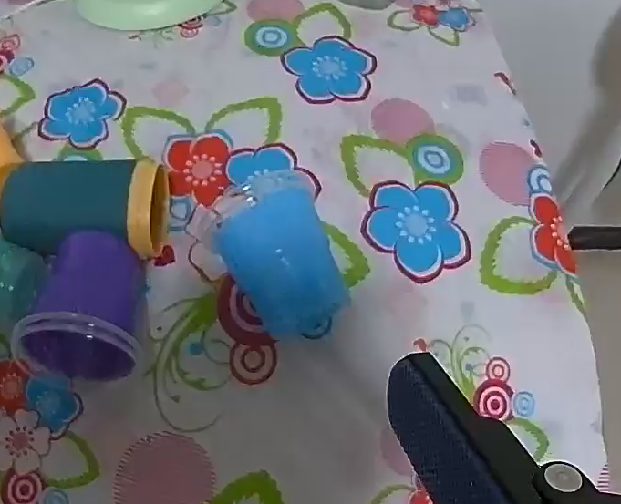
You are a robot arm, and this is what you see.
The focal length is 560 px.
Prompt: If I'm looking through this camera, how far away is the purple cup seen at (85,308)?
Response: Roughly 0.275m.

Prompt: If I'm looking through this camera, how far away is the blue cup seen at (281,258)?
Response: Roughly 0.316m.

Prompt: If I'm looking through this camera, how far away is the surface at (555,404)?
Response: Roughly 0.338m.

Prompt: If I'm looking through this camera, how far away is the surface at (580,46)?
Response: Roughly 0.754m.

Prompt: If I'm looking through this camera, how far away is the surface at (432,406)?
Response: Roughly 0.105m.

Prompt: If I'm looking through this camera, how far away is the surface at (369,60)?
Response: Roughly 0.492m.

